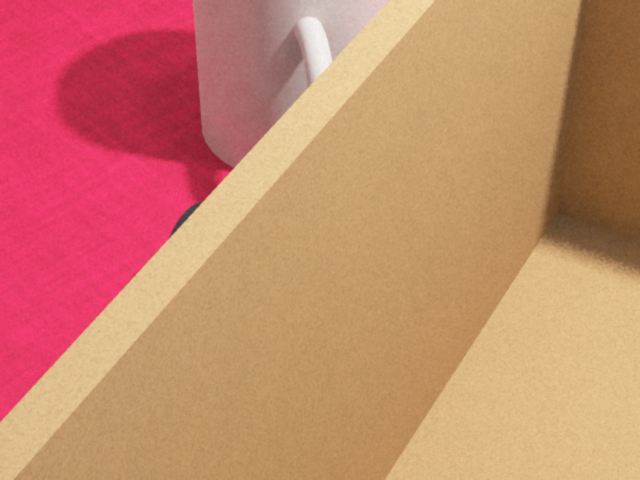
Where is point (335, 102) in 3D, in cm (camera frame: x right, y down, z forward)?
(0.3, -3.1, 33.3)

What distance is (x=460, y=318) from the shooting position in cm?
48.2

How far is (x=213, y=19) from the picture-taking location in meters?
0.541

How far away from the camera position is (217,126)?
57.6 centimetres

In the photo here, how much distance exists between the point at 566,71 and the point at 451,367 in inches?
4.20

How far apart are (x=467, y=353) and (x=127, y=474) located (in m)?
0.227

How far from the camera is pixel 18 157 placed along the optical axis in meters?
0.587

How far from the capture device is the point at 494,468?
468 millimetres

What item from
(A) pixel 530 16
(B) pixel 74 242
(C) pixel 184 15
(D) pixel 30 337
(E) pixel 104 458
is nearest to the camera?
(E) pixel 104 458

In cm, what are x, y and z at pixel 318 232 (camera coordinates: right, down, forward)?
(0.0, -0.2, 34.5)

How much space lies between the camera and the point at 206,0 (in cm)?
53.9

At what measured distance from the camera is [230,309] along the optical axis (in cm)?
31.4

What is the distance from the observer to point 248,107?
1.828ft

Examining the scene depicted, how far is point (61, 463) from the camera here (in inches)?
10.57

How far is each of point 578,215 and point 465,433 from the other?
0.115 meters

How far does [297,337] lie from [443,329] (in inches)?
4.80

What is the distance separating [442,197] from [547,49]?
0.077 m

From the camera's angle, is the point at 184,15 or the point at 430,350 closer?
the point at 430,350

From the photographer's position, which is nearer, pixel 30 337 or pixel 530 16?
pixel 530 16

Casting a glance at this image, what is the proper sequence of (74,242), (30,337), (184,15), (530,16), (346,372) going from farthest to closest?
(184,15) → (74,242) → (30,337) → (530,16) → (346,372)

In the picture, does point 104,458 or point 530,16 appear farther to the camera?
point 530,16

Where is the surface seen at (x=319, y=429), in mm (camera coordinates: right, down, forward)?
(0, 50, 392)

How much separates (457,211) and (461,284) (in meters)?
0.038
